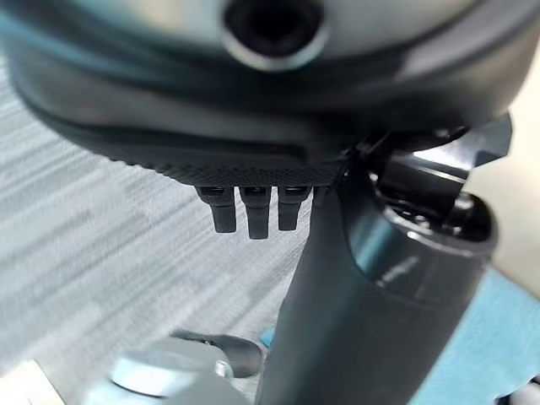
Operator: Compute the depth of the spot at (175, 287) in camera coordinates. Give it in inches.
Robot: 22.2 inches.
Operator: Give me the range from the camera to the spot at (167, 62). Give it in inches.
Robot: 1.7 inches.
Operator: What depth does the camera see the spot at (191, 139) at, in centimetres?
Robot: 5.8 centimetres.
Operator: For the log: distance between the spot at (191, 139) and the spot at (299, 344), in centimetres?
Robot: 7.3 centimetres.
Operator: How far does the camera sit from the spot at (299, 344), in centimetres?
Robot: 8.7 centimetres.
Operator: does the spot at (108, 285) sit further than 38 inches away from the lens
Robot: Nope.
